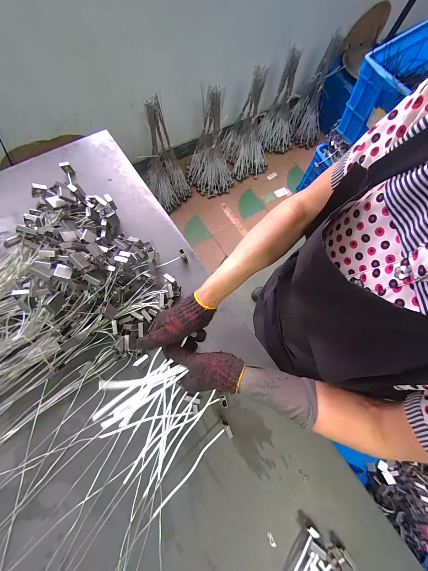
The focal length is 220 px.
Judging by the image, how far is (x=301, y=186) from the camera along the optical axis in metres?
1.551

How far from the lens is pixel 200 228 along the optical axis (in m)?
1.516

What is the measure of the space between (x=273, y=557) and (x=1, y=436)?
59.2cm

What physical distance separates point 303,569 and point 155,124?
1.664m

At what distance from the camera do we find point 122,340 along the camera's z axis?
489 mm

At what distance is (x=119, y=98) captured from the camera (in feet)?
3.711

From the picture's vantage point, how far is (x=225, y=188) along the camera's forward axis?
1.610 metres

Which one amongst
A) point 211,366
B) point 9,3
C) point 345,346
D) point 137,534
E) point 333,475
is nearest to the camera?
point 345,346

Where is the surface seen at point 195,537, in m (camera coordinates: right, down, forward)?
(-0.036, 0.491, 0.432)

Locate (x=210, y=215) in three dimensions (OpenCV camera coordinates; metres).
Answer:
(-0.021, -0.497, 1.554)

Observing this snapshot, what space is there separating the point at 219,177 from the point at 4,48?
3.728 ft

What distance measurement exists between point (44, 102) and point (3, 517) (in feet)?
5.179

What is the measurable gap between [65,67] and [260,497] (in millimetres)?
1652

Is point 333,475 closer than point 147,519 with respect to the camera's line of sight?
No

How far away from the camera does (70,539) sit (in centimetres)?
40.1

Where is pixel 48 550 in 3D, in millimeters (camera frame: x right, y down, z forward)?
(-299, 478, 403)

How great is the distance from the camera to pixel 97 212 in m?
0.577

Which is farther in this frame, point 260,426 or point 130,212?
point 130,212

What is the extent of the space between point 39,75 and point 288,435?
65.04 inches

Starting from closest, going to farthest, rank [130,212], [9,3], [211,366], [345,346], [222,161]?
1. [345,346]
2. [211,366]
3. [130,212]
4. [9,3]
5. [222,161]

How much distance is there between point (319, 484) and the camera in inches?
18.56

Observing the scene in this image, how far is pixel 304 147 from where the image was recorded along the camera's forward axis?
171.6 cm

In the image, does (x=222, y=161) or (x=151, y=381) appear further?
(x=222, y=161)
